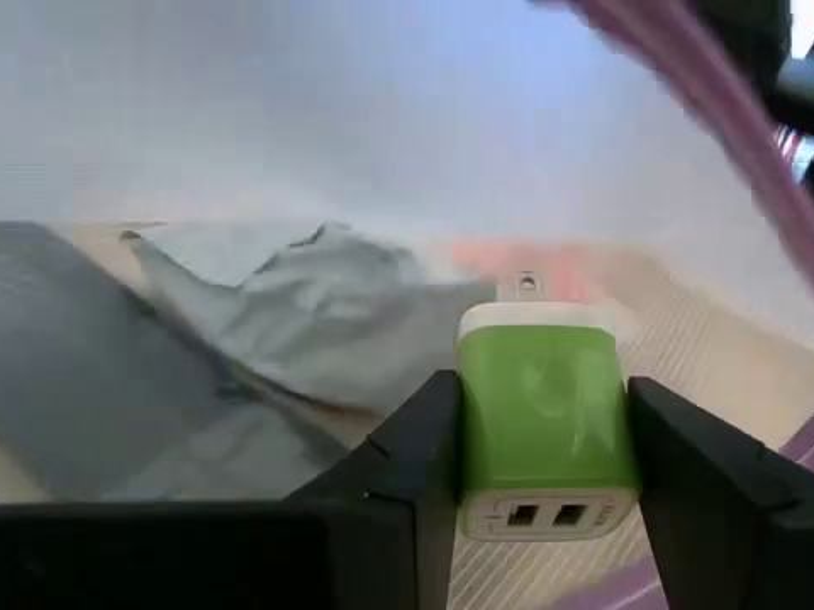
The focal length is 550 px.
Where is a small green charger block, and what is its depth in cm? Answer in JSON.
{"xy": [550, 458], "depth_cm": 8.4}
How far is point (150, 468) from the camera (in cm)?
15.7
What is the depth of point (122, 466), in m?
0.15
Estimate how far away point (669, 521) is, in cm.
7.6
